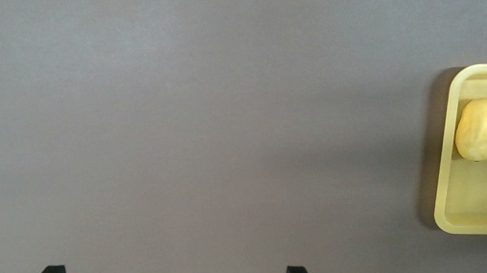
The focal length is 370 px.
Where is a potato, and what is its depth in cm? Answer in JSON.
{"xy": [479, 136], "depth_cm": 53.2}
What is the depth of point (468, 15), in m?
0.533
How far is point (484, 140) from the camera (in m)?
0.531
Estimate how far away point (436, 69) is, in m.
0.555
